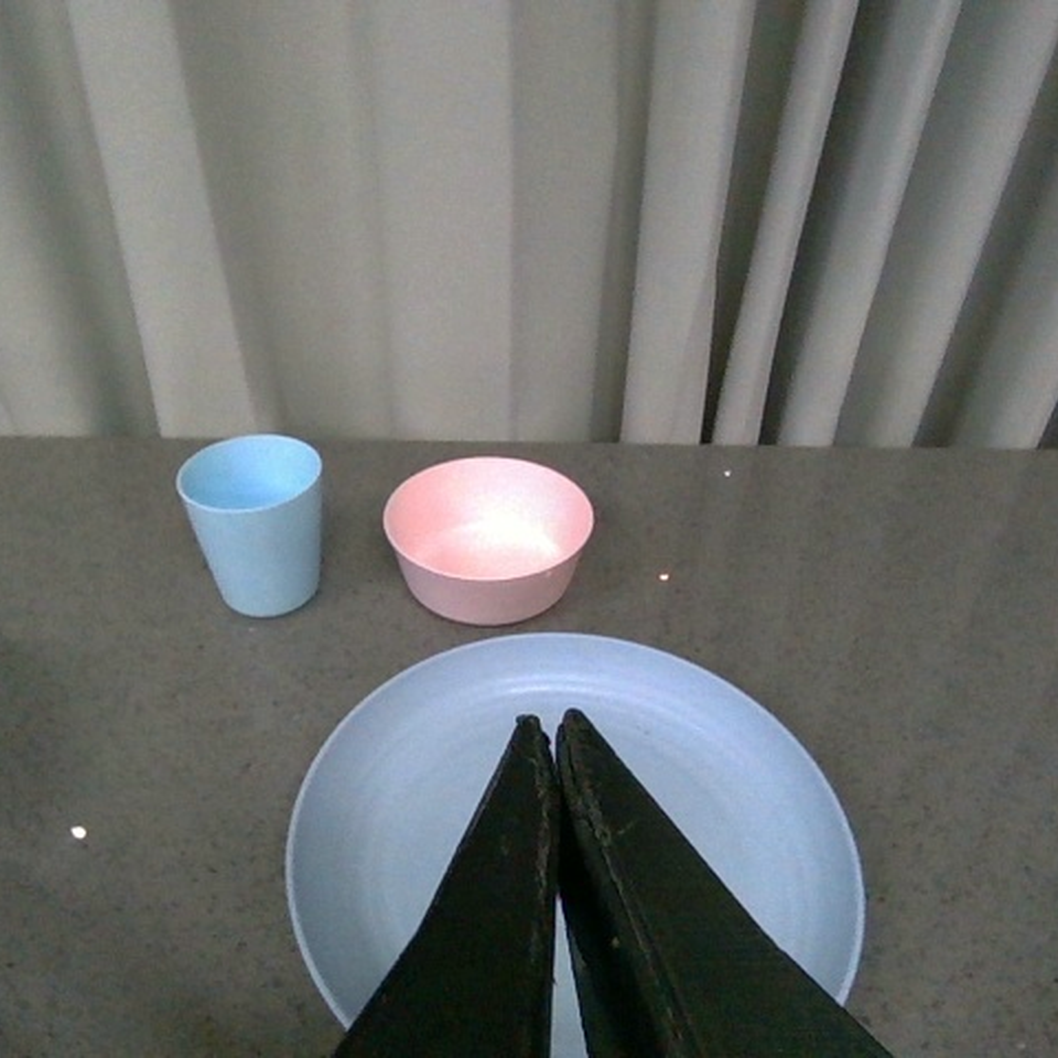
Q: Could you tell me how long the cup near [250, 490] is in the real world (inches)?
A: 4.1 in
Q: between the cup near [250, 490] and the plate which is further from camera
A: The cup
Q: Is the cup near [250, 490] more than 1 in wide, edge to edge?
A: Yes
